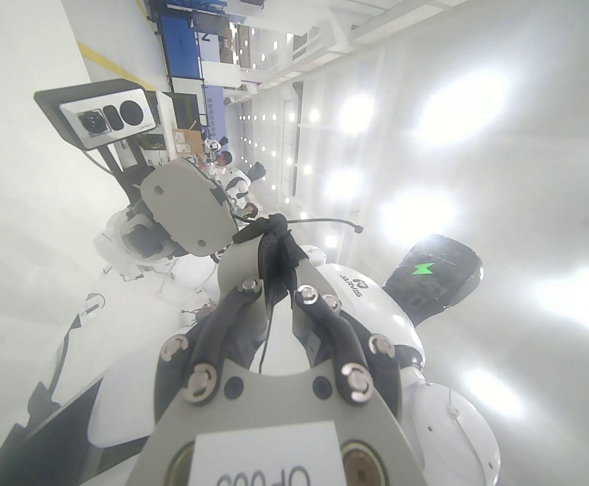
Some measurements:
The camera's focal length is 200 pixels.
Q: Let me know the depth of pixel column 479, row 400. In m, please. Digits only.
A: 2.02
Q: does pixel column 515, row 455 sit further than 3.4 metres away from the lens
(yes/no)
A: no
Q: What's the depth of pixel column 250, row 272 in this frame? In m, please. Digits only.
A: 0.11
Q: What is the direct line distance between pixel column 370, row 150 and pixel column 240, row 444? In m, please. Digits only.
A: 3.40
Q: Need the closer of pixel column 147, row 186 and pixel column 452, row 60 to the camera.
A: pixel column 147, row 186
